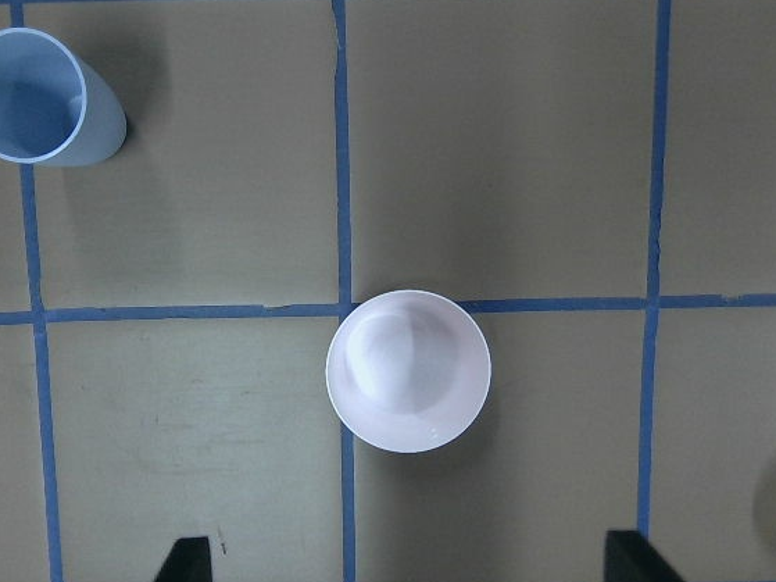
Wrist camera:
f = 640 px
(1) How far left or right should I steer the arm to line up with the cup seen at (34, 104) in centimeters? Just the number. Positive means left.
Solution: 24.2
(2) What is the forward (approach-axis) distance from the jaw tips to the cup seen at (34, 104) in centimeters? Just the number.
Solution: 31.7
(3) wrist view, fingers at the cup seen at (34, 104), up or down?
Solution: up
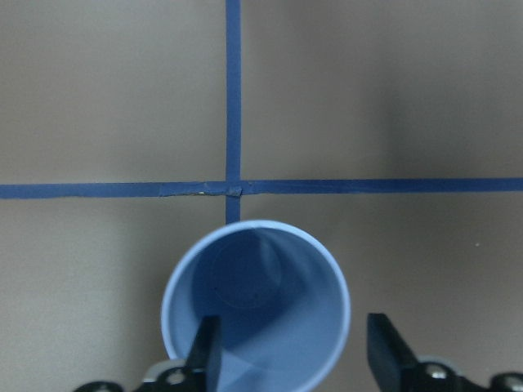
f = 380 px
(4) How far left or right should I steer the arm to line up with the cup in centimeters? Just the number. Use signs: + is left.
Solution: 1.3
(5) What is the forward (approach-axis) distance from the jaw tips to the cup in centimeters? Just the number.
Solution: 13.0
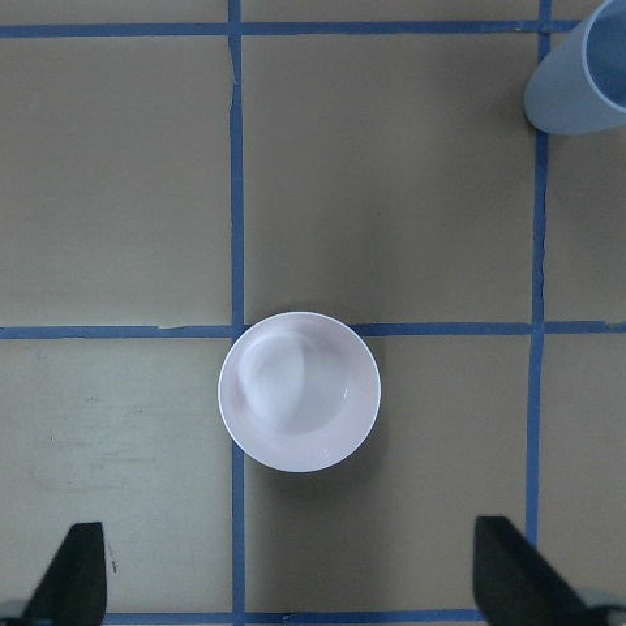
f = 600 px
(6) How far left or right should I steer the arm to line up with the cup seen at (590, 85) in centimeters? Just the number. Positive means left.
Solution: -20.5
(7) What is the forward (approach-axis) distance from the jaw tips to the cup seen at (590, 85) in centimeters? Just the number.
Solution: 23.8
